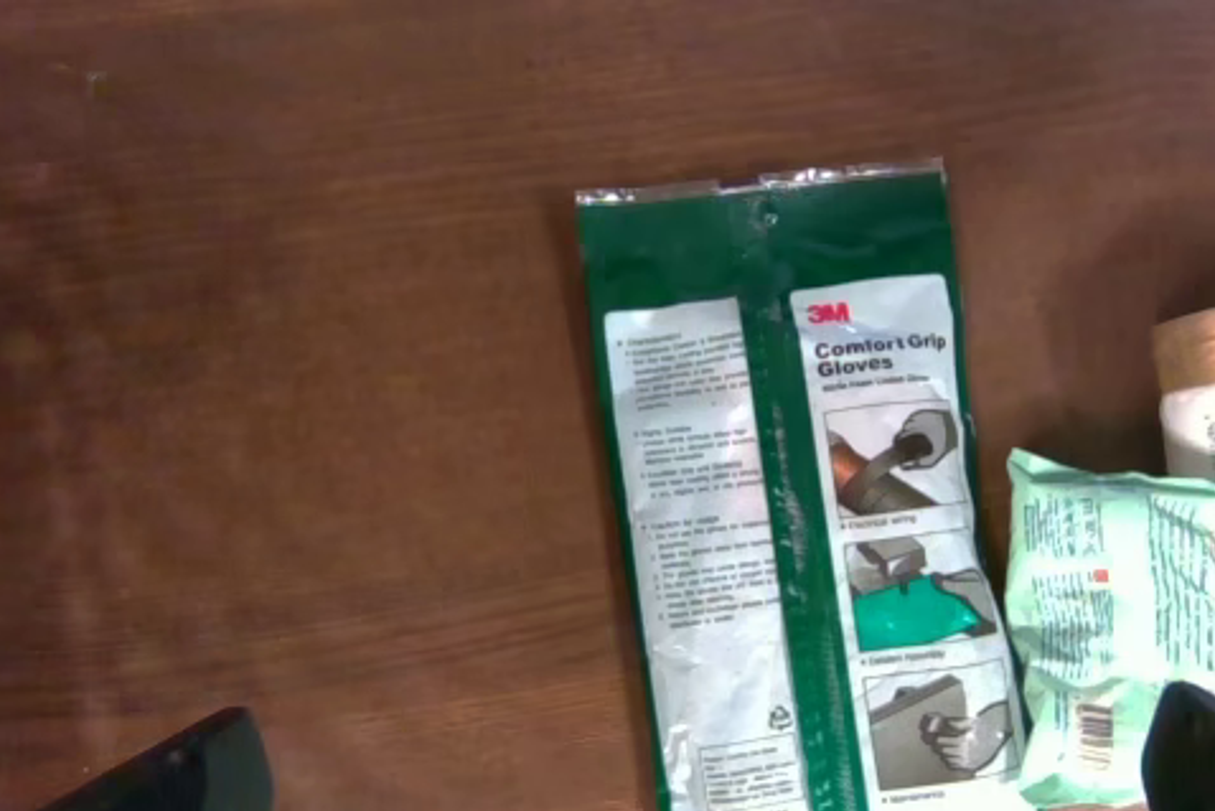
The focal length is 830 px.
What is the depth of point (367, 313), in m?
0.314
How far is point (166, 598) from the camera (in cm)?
30.0
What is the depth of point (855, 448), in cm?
29.6
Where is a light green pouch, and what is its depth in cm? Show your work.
Location: (1129, 575)
Edge pixels: (1119, 804), (1131, 474)
Size in pixels = sqrt((1131 - 1119)^2 + (804 - 474)^2) = 330 px
Actual size ≈ 11.3 cm
Distance = focal length * actual size / size in pixels = 830 * 11.3 / 330 = 28.4 cm
